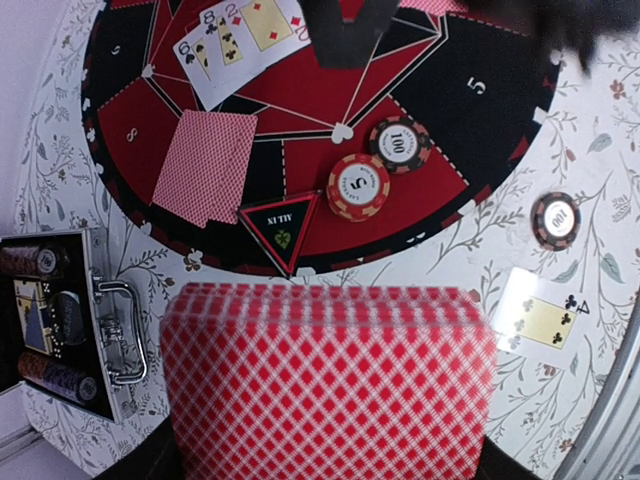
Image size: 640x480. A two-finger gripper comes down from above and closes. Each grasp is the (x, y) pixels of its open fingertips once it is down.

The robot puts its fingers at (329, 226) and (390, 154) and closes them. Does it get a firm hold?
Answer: Yes

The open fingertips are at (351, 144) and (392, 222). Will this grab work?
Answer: Yes

